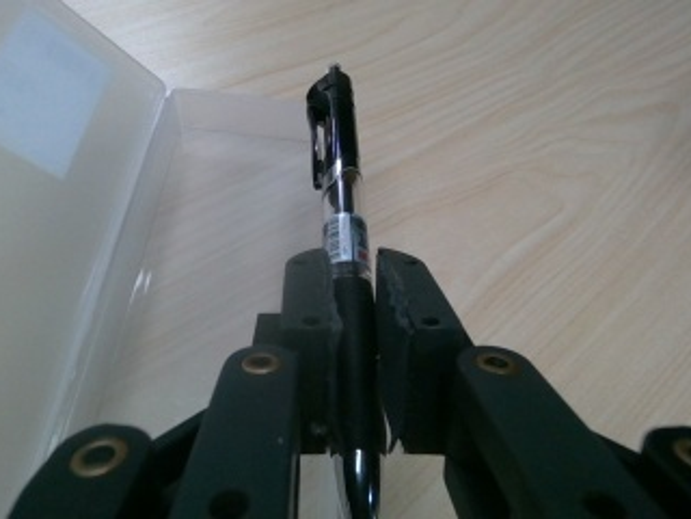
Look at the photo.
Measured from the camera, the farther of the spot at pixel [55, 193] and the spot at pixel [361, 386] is the spot at pixel [55, 193].
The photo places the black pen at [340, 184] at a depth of 0.125 metres.
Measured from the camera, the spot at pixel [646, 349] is 0.185 metres away.
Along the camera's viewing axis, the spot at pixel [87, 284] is 0.134 metres out.
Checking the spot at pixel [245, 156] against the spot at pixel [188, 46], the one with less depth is the spot at pixel [245, 156].
